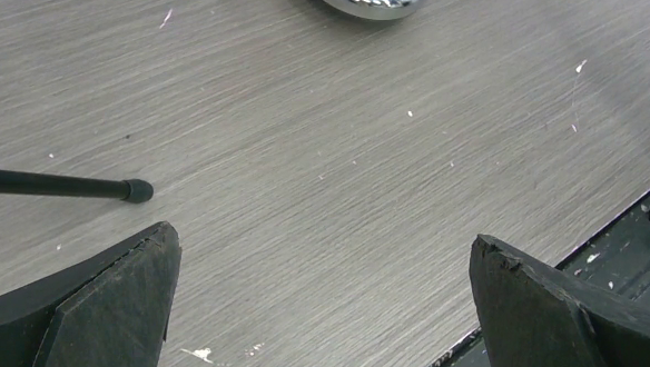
- Estimate how far from the lens the spot at column 407, row 205 is.
- Around 42.1cm
- For this photo, is the spot at column 357, row 260 or the spot at column 134, row 358 closer to the camera?
- The spot at column 134, row 358
- Hey, which is nearer the camera, the spot at column 365, row 50 or the spot at column 325, row 218?
- The spot at column 325, row 218
